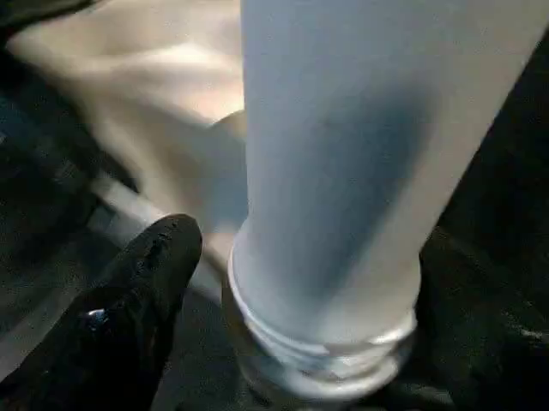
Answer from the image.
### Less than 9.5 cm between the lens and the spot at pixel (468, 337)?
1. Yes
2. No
1.

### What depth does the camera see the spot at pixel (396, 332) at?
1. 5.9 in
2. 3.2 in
2.

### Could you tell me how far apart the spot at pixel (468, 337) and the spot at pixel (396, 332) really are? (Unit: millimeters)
18 mm

